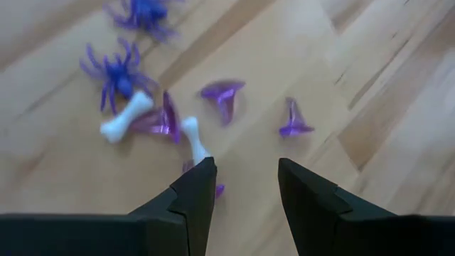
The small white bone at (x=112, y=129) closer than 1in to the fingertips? No.
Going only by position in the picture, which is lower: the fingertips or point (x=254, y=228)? Point (x=254, y=228).
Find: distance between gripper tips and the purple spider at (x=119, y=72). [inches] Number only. 2.9
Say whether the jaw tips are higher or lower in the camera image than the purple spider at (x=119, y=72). Lower.
